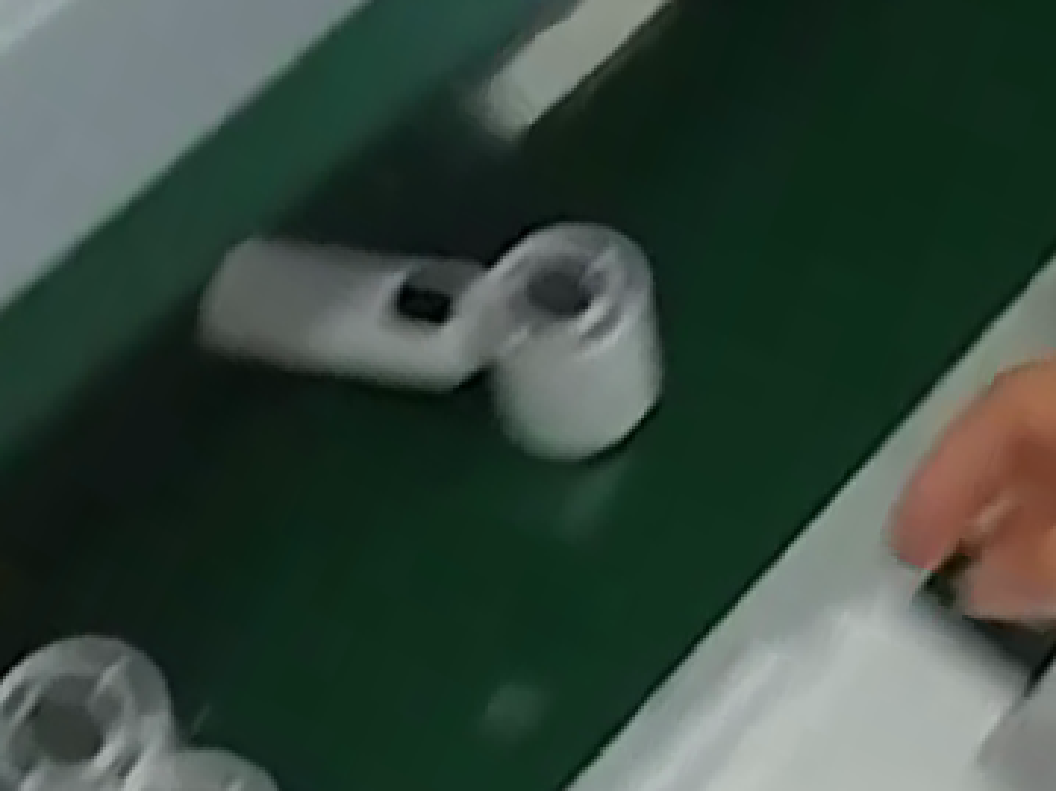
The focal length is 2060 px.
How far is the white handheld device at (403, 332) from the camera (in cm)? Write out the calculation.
Edge pixels: (199, 344), (663, 344)
Real size ≈ 15.7 cm
Apparent size = 663 - 199 = 464 px
Distance from the camera = focal length · real size / apparent size = 2060 · 15.7 / 464 = 69.7 cm
